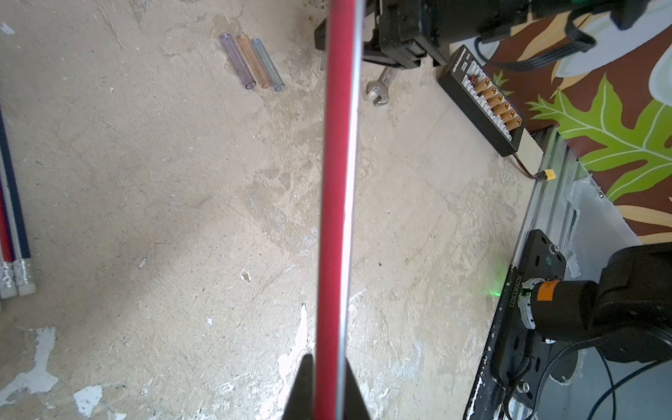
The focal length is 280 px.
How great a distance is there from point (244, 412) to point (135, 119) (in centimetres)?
21.6

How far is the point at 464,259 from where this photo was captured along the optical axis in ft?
1.08

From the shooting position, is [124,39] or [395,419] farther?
[395,419]

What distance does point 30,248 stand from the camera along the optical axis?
6.29 inches

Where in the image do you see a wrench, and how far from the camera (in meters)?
[379,89], 0.321 meters

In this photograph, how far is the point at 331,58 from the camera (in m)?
0.05

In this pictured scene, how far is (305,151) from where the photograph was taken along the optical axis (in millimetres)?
262

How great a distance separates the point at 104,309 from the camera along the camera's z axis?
0.17 meters

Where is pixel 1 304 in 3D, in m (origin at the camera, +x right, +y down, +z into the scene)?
(-0.192, 0.051, 0.149)

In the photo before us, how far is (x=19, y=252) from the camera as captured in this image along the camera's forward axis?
153mm

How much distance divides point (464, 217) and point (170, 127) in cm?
32.2

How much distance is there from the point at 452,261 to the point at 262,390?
0.759 ft

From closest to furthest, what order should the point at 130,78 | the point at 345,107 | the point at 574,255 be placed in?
the point at 345,107 → the point at 130,78 → the point at 574,255

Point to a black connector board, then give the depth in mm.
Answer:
[486,99], 390 mm

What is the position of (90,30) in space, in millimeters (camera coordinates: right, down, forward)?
(-185, -126, 201)

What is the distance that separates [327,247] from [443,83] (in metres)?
0.39

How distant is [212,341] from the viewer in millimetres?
193

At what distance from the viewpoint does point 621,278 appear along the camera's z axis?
0.26 meters

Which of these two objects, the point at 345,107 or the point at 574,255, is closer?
the point at 345,107

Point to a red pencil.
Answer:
(338, 185)
